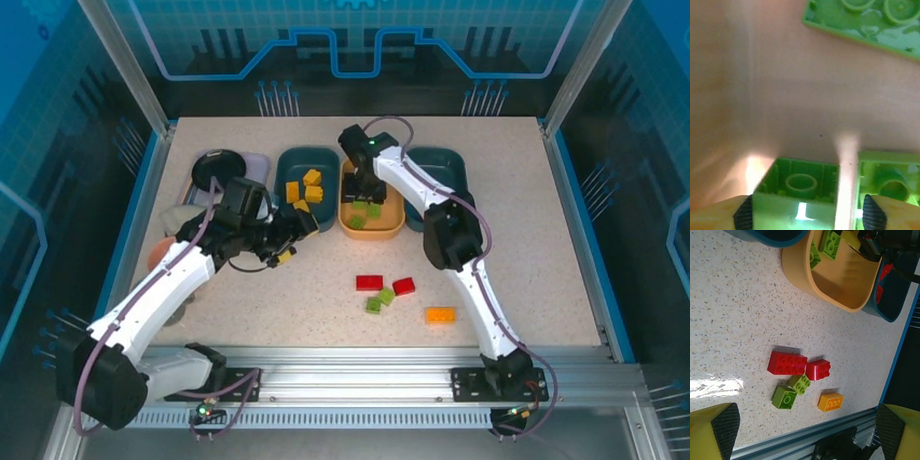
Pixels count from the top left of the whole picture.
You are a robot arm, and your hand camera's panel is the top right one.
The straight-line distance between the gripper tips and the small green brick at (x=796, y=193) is 10 millimetres.
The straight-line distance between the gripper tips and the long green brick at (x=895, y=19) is 80 millimetres.
